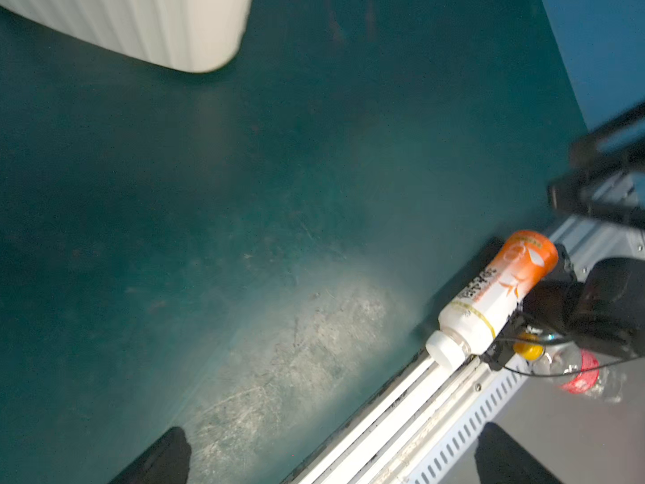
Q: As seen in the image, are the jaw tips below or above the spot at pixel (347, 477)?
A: above
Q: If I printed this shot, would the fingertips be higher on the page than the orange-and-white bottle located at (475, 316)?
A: no
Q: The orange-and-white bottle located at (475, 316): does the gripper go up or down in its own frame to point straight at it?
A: down
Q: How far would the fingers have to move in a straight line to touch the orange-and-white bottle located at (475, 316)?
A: 28.4 centimetres
